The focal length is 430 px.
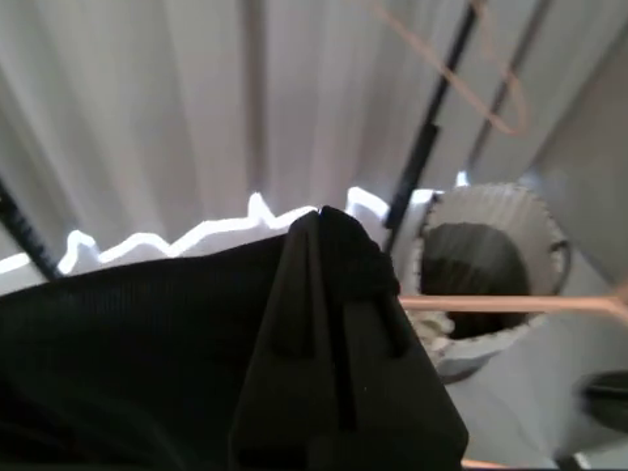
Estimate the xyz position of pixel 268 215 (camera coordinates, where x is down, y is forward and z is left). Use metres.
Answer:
(-0.062, 1.318, 0.142)

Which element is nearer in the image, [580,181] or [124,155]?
[124,155]

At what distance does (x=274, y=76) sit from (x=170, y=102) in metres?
0.235

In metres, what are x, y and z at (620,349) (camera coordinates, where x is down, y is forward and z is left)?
(0.371, 1.437, -0.987)

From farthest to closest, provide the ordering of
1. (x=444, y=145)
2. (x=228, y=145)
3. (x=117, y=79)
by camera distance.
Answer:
1. (x=444, y=145)
2. (x=228, y=145)
3. (x=117, y=79)

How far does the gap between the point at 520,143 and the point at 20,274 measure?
1627mm

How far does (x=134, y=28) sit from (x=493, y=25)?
794 mm

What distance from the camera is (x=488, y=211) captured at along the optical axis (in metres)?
1.231

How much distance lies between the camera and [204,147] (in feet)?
3.368

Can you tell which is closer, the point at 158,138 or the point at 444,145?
the point at 158,138

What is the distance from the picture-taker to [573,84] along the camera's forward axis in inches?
53.18

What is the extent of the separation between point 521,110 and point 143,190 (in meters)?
1.117

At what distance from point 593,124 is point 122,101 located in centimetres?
152.4

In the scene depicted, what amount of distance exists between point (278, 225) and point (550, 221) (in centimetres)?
75.7

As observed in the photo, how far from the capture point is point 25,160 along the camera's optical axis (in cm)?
91.8

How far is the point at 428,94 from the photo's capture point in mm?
1126

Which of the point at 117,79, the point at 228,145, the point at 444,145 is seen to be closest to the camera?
the point at 117,79

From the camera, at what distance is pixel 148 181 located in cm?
103.3

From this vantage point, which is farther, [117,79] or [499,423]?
[499,423]

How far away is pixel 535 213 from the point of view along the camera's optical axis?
45.03 inches

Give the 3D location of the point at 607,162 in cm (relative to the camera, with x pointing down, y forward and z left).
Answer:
(-24.9, 152.5, -100.3)

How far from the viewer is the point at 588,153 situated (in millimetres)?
1581

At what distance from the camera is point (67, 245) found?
117.6cm
